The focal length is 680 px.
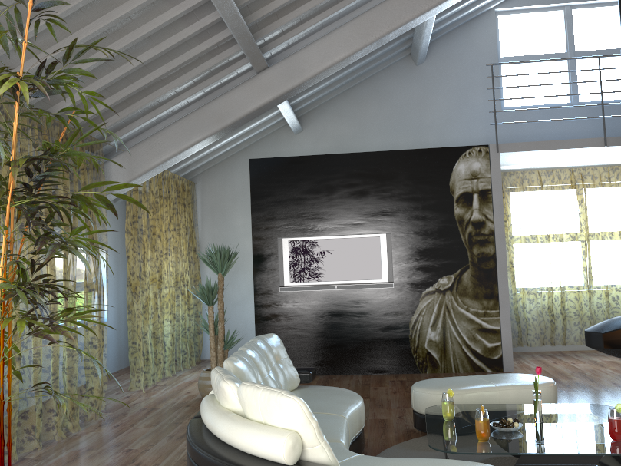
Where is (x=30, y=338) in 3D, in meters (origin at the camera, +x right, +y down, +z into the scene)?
(-3.58, 1.34, 8.64)

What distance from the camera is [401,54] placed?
31.8 feet

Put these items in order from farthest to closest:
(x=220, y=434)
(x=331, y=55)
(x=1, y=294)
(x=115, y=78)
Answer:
(x=331, y=55) → (x=115, y=78) → (x=220, y=434) → (x=1, y=294)

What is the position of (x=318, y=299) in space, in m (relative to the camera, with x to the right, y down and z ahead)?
(0.10, 0.78, 8.06)

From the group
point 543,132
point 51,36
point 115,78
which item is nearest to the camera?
point 51,36

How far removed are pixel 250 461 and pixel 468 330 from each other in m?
5.56

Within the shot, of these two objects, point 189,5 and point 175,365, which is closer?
point 189,5

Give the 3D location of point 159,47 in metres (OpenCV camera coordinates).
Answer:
(-1.26, -1.54, 5.58)

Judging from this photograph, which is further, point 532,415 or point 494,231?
point 494,231

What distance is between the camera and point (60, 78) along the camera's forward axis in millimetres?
2623

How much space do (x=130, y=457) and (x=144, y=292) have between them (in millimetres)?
11525

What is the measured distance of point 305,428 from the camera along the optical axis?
105 inches

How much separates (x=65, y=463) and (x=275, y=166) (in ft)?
14.5

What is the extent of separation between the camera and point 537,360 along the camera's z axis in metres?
8.60

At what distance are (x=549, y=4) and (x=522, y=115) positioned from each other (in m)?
1.64

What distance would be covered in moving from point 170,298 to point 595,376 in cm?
1339

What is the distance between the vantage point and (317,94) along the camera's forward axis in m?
9.34

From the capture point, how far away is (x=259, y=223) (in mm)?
8171

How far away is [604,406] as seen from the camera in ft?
14.6

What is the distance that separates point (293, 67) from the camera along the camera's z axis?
6.58 meters

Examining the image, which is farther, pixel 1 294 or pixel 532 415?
pixel 532 415

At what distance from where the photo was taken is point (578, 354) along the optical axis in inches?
355

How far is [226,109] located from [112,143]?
132cm
